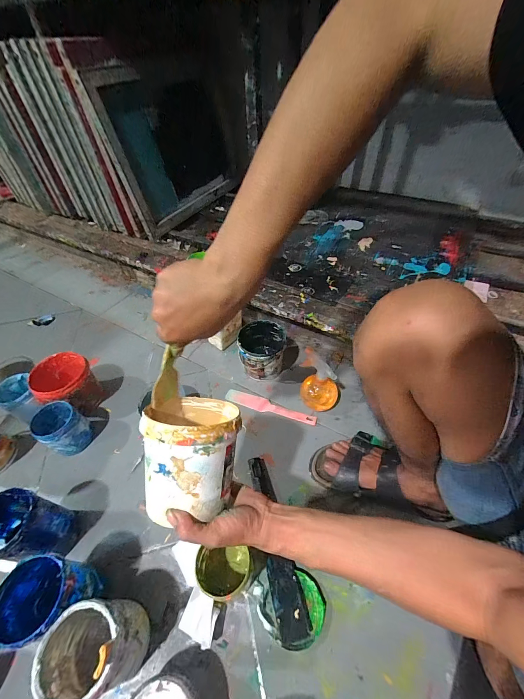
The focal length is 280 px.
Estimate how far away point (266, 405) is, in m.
0.72
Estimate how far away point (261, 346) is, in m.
0.72
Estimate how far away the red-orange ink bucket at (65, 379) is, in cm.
72.5
